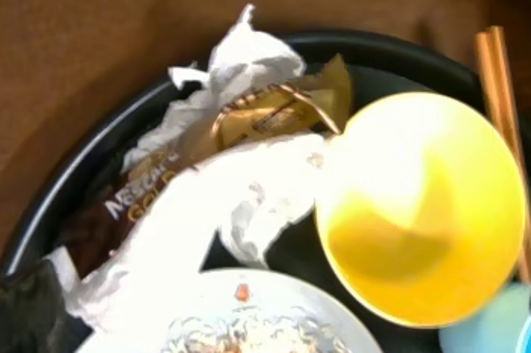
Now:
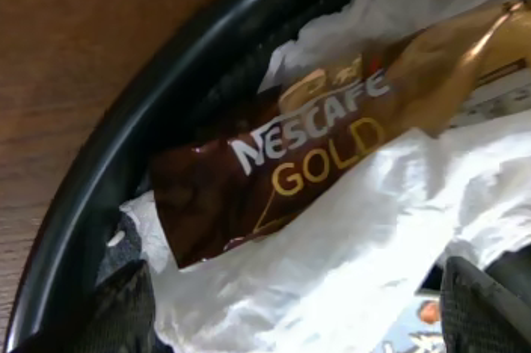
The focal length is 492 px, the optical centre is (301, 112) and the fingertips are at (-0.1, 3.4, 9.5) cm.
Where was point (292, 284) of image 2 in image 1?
[136, 249]
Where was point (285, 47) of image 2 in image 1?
[131, 151]
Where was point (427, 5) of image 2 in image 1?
[197, 117]
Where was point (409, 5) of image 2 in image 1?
[190, 119]
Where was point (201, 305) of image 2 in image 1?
[93, 283]
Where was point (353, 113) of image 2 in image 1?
[163, 171]
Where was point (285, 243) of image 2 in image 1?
[132, 233]
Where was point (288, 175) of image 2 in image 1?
[136, 211]
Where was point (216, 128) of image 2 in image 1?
[96, 198]
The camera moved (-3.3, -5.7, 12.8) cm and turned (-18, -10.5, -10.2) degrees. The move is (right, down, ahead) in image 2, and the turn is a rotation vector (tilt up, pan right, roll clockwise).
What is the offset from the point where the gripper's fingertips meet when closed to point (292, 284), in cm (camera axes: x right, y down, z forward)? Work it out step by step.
In image 1: (136, 249)
Lens distortion: small
Corrected for the turn = (136, 249) rotated by (18, 10.5, 10.2) degrees = (228, 68)
Disparity in y = 68 - 284 = -216 px
Pixels from centre = 68 - 112 = -44 px
Depth = (focal length * move down - pixels from centre * move ahead) / disparity = (492 * (-5.7) - (-44) * 12.8) / (-216) = (-2804.4 - (-563.2)) / (-216) = -2241.2 / (-216) = 10.4 cm
Right of the camera = (x - centre x) * depth / focal length = (292 - 301) * 10.4 / 492 = -0.2 cm
Down from the camera = (y - centre y) * depth / focal length = (284 - 112) * 10.4 / 492 = 3.6 cm
Offset = (right, down, depth) - fingertips = (-0.2, 3.6, 10.4) - (-0.1, 3.4, 9.5) = (-0.1, 0.2, 0.9) cm
Is that point where the fingertips would close? maybe
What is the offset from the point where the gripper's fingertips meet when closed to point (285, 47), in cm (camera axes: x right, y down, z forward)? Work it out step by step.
In image 1: (131, 151)
Lens distortion: small
Corrected for the turn = (131, 151) rotated by (18, 10.5, 10.2) degrees = (233, -27)
Disparity in y = -27 - 47 = -74 px
Pixels from centre = -27 - 112 = -139 px
Depth = (focal length * move down - pixels from centre * move ahead) / disparity = (492 * (-5.7) - (-139) * 12.8) / (-74) = (-2804.4 - (-1779.2)) / (-74) = -1025.2 / (-74) = 13.9 cm
Right of the camera = (x - centre x) * depth / focal length = (285 - 301) * 13.9 / 492 = -0.5 cm
Down from the camera = (y - centre y) * depth / focal length = (47 - 112) * 13.9 / 492 = -1.8 cm
Offset = (right, down, depth) - fingertips = (-0.5, -1.8, 13.9) - (-0.1, 3.4, 9.5) = (-0.4, -5.2, 4.4) cm
Is that point where the fingertips would close? no
